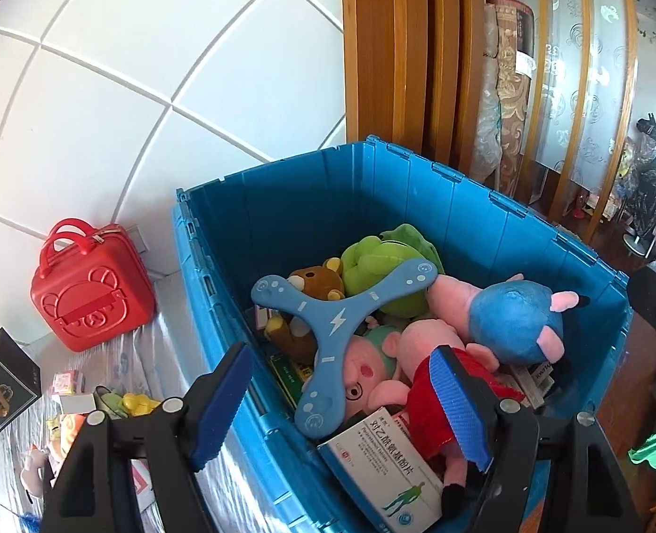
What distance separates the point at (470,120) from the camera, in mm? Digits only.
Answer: 791
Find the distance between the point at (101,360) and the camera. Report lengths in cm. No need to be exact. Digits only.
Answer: 50
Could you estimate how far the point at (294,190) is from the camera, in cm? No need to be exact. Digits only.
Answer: 53
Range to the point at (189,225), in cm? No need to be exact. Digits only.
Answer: 33
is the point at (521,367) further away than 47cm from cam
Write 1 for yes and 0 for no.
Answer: 0
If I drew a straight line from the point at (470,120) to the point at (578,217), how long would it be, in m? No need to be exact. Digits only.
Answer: 2.44
